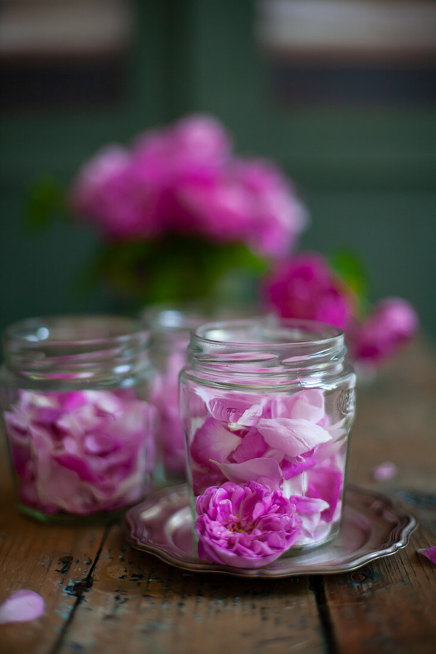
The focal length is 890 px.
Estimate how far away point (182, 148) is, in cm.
69.6
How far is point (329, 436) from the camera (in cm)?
38.2
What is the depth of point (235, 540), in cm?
36.6
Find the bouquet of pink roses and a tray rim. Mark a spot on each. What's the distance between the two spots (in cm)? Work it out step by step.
Bouquet of pink roses: at (184, 210), depth: about 67.4 cm
Tray rim: at (265, 572), depth: about 36.2 cm
Difference in the image plane: about 19.3 cm
Depth difference = 67.4 - 36.2 = 31.2 cm
Distance = sqrt(difference in the image plane^2 + depth difference^2) = sqrt(19.3^2 + 31.2^2) = 36.7 cm
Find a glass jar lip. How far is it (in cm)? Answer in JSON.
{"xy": [269, 324], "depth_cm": 45.6}
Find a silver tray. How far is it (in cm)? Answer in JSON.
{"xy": [335, 556], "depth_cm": 38.5}
